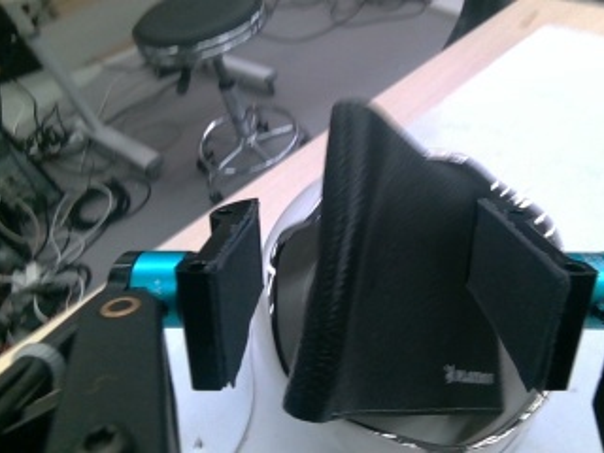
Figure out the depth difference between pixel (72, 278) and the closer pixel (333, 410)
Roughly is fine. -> About 43 in.
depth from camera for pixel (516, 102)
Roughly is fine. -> About 14 in.
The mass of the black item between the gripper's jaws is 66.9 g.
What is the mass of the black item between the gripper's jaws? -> 66.9 g
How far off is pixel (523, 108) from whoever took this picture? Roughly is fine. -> About 14 in.
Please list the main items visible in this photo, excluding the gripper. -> Wallet, round metallic container, table, stool, cables
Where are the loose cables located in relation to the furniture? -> On the floor, near the stool
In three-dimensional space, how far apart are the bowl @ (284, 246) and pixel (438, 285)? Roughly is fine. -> About 2 in.
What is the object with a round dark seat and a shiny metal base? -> It is a stool.
